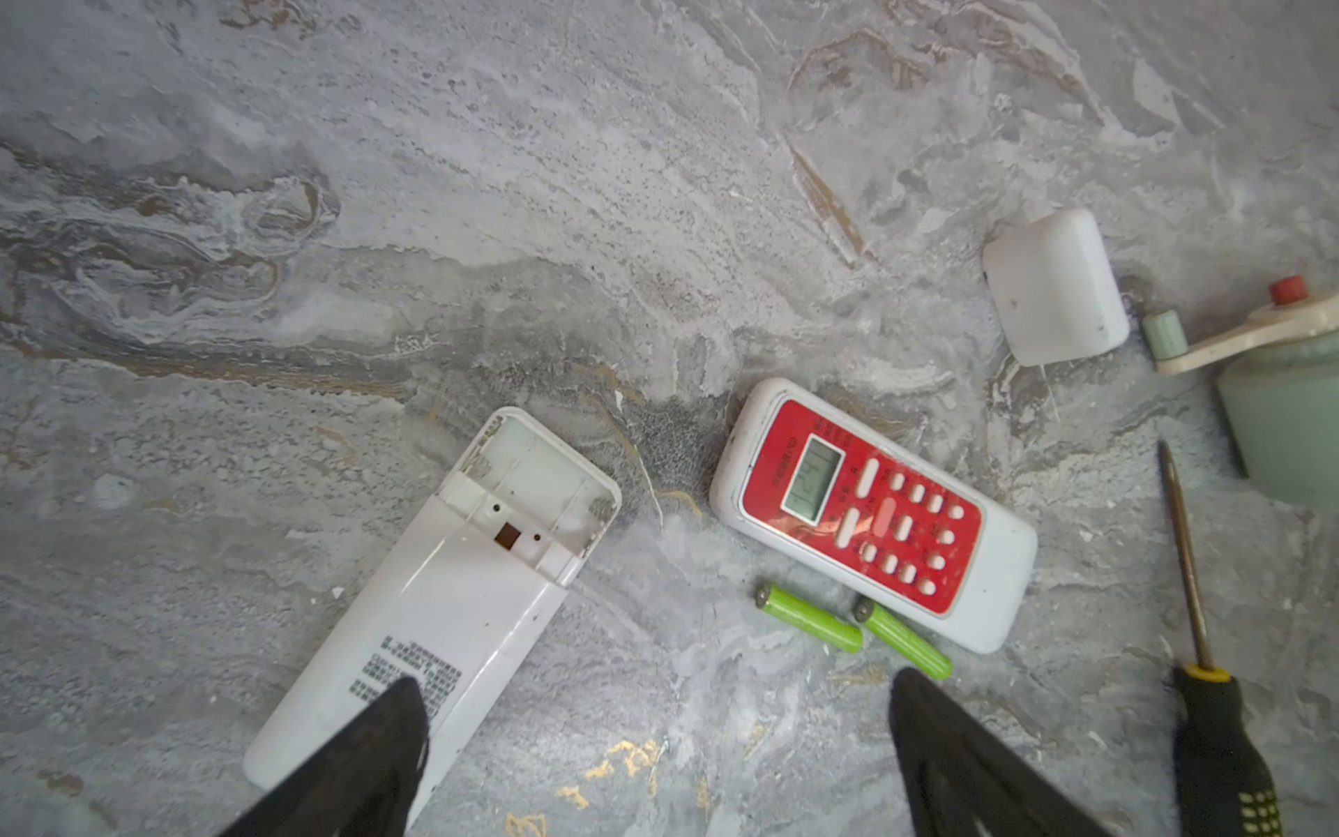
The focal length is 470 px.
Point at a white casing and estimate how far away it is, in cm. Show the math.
Location: (978, 620)
Endpoints: (842, 583), (910, 452)
Apparent size = √((910 − 842)² + (583 − 452)²) = 148 px
Physical size ≈ 5.3 cm
Depth = focal length × physical size / apparent size = 470 × 5.3 / 148 = 16.8 cm
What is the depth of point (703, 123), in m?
0.182
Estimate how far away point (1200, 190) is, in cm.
23.0
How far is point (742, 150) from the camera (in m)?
0.185
